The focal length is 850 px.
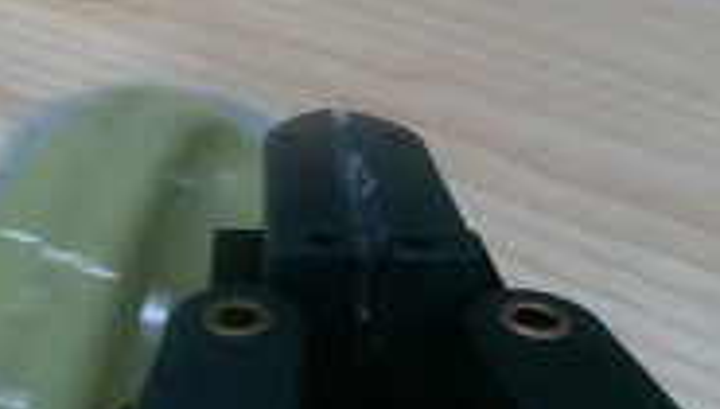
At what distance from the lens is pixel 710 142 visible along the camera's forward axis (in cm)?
23.9

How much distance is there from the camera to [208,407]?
0.063 metres

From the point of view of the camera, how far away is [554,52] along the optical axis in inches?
9.94

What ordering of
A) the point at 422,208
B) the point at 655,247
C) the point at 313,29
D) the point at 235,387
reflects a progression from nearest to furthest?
the point at 235,387, the point at 422,208, the point at 655,247, the point at 313,29

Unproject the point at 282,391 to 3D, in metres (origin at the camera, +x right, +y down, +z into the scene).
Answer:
(-0.006, 0.014, 0.065)

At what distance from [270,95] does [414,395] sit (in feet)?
0.512

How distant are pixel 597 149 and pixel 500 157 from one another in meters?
0.027

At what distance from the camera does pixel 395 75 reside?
0.239m

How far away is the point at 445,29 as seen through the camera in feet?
0.829

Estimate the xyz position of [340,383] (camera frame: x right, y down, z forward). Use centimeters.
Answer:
(-0.2, 1.7, 8.4)

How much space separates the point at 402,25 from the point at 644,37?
7.2 centimetres

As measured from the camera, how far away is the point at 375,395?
84 millimetres

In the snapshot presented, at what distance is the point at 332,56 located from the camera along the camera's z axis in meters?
0.241

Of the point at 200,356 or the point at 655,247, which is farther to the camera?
the point at 655,247

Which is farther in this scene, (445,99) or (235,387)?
(445,99)

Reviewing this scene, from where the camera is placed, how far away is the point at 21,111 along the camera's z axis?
0.216 metres

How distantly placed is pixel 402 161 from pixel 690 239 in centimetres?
14.1

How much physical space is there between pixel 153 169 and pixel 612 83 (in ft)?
0.469

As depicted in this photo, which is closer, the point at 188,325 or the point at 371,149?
the point at 188,325

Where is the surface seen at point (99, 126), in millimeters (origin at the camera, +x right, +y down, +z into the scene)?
(-54, -16, 169)

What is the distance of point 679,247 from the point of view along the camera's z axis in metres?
0.217

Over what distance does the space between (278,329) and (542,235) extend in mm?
151

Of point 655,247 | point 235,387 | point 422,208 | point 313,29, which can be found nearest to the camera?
point 235,387
